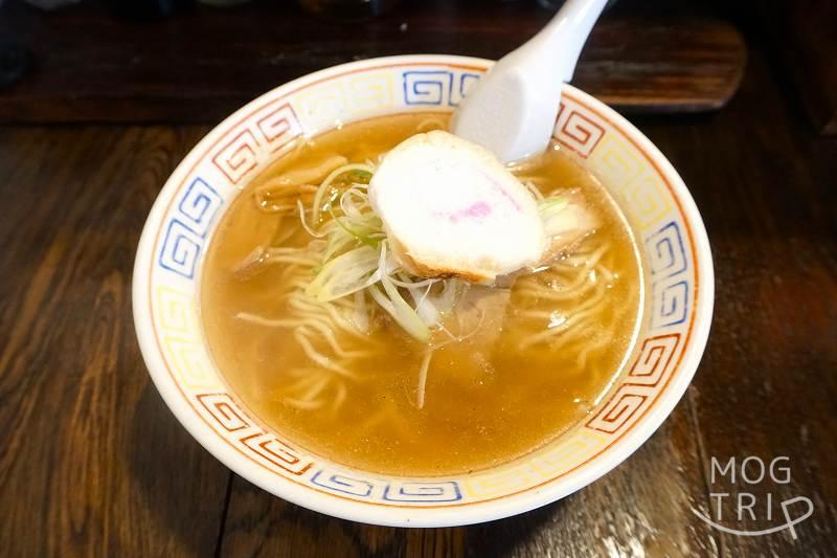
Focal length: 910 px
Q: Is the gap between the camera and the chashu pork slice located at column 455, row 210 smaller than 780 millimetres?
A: yes
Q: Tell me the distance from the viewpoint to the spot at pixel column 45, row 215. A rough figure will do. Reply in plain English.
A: The camera is 429 millimetres from the spot at pixel column 45, row 215.
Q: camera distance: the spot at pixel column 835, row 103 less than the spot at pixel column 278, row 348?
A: no
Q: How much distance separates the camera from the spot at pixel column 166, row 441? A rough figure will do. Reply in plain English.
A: The depth is 351 millimetres.
